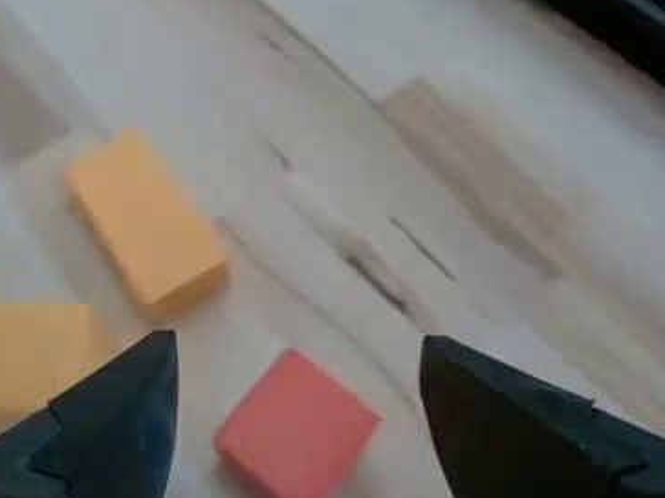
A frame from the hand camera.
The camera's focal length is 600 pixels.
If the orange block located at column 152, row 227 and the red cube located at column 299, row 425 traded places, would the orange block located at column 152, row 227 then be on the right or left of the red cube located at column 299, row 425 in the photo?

Right

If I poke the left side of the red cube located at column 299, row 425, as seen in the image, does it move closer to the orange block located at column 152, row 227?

No

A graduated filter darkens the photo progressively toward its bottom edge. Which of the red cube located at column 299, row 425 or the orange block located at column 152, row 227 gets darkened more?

The red cube

